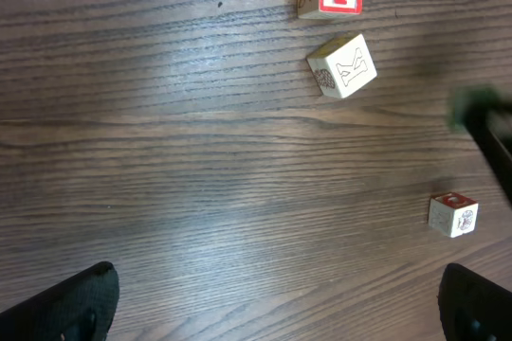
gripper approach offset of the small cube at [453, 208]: 16.7 cm
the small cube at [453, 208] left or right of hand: Right
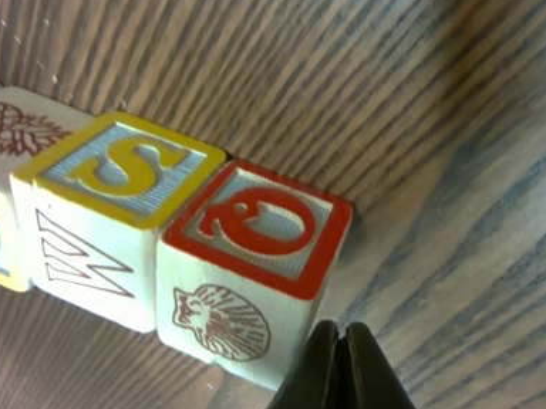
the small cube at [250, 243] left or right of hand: Left
